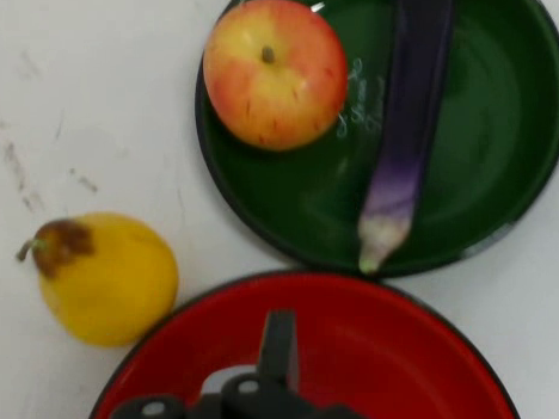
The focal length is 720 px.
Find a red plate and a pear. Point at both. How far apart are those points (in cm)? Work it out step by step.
Red plate: pixel (372, 340), depth ≈ 41.1 cm
Pear: pixel (109, 279), depth ≈ 38.0 cm
Gap across the image ≈ 14.4 cm
Depth gap = 41.1 − 38.0 = 3.1 cm
Distance = √(gap across the image² + depth gap²) = √(14.4² + 3.1²) = 14.7 cm
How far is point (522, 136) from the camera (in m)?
0.438
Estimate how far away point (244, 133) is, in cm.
41.5
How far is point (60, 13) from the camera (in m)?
0.503
